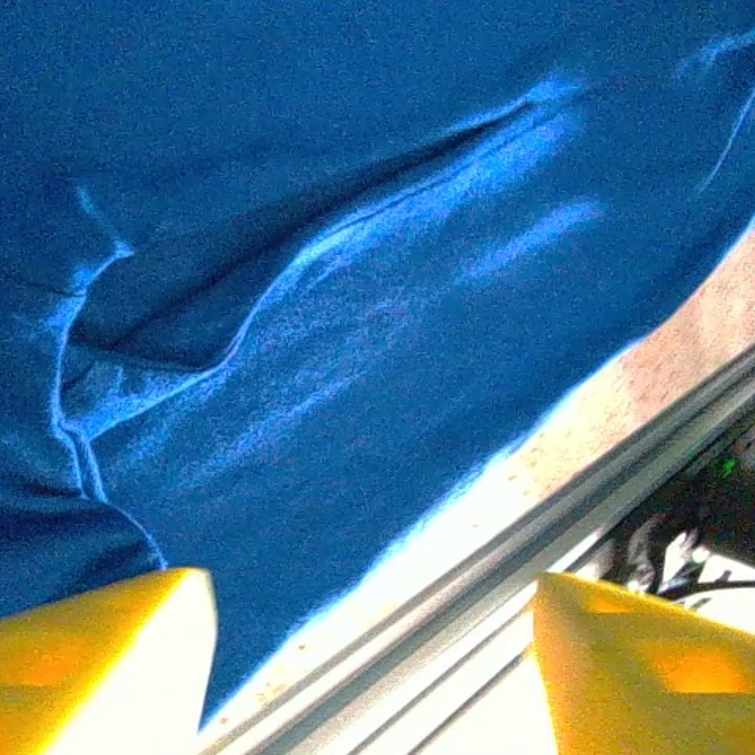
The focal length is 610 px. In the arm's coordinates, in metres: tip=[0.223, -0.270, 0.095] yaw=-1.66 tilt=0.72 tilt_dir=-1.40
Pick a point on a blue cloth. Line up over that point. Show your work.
Blue cloth: pixel (222, 276)
Where the gripper would land: (153, 437)
Gap right in the image ≈ 0.022 m
Gap up in the image ≈ 0.039 m
Image right, in the arm's axes = (cos(yaw), sin(yaw)) = (cos(-1.66), sin(-1.66)) = (-0.089, -0.996)
Image up, in the arm's axes = (-sin(yaw), cos(yaw)) = (0.996, -0.089)
Move = gap right × image right + gap up × image up = 0.022 × (-0.089, -0.996) + 0.039 × (0.996, -0.089) = (0.037, -0.025) m
New position = tip + move = (0.223, -0.270) + (0.037, -0.025) = (0.260, -0.295) m
Length of the move = √(0.037² + (-0.025)²) = 0.045 m
Lined up before moving (within 0.02 m)? 0.045 ≥ 0.02, so no
